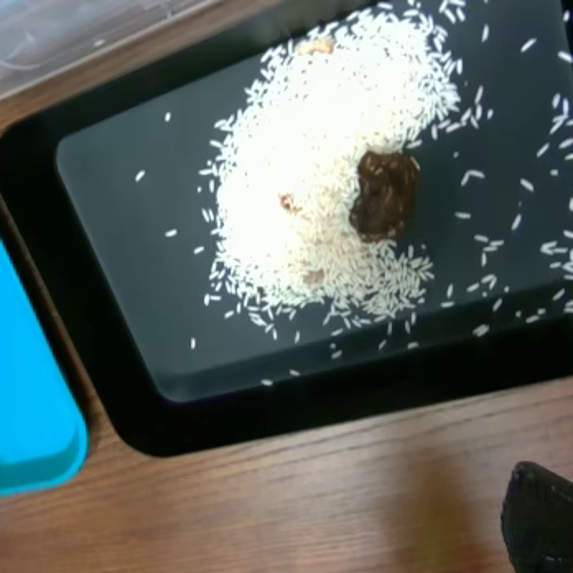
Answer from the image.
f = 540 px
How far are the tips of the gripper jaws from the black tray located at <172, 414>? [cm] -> 23.5 centimetres
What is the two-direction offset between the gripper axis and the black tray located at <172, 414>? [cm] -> 4.6 centimetres to the left; 12.8 centimetres down
